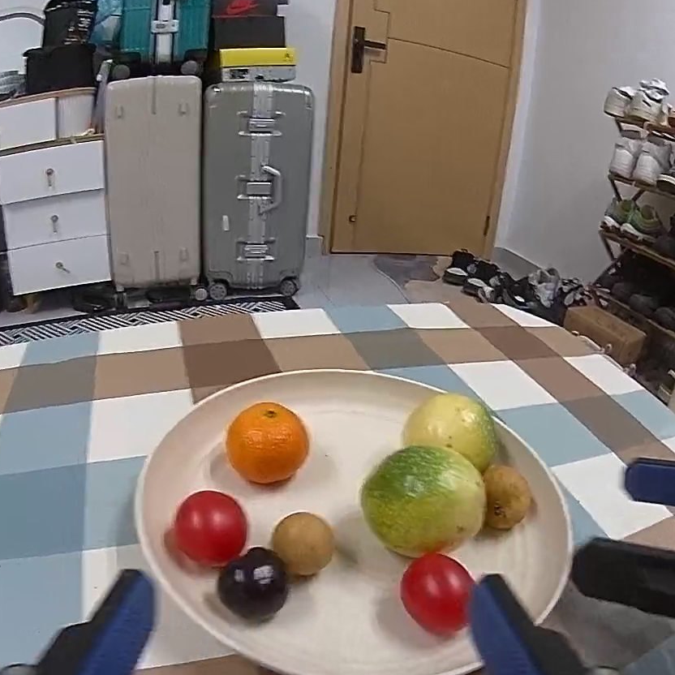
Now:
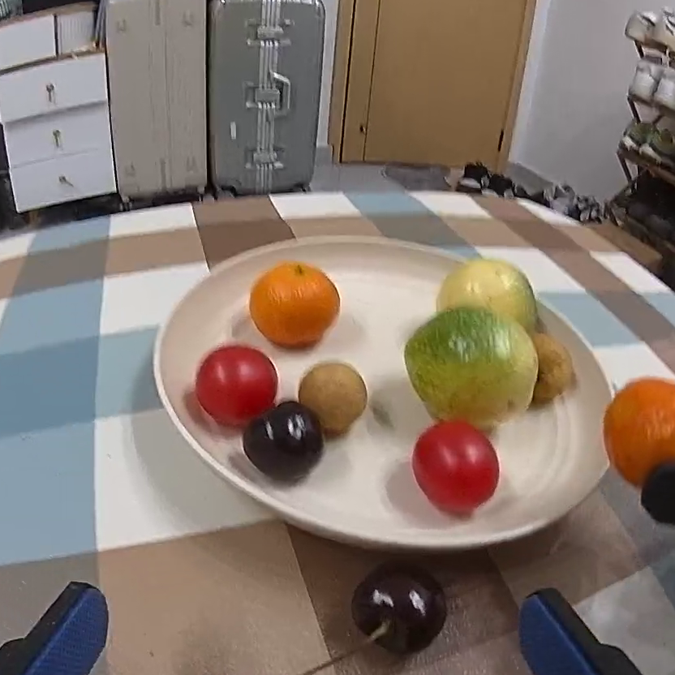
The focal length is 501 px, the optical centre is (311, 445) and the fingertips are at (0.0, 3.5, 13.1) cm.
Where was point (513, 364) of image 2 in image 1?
[459, 500]
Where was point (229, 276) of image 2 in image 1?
[208, 411]
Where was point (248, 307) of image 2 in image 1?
[225, 445]
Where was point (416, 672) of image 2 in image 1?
out of view
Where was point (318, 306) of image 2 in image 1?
[288, 449]
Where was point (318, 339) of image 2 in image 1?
[289, 478]
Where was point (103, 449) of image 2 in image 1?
[90, 581]
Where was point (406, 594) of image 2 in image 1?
out of view
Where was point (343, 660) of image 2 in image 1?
out of view
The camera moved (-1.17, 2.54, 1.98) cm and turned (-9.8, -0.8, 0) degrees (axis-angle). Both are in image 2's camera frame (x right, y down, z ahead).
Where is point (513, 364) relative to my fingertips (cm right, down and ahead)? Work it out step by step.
In image 1: (459, 500)
Lens distortion: too large to triangulate
Estimated depth: about 19.2 cm
Right of the camera: about 8.3 cm
Down from the camera: about -3.3 cm
Offset = (right, down, depth) - fingertips = (8.3, -3.3, 19.2) - (0.0, 3.5, 13.1) = (8.3, -6.8, 6.1) cm
If I closed now, would that point be between the fingertips? no
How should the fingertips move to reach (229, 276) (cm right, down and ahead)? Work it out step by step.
In image 1: (208, 411)
Lens distortion: too large to triangulate
Estimated depth: about 26.5 cm
Right of the camera: about -4.6 cm
Down from the camera: about -9.4 cm
Offset = (right, down, depth) - fingertips = (-4.6, -9.4, 26.5) - (0.0, 3.5, 13.1) = (-4.6, -12.9, 13.4) cm
If I closed now, would that point be between the fingertips? no
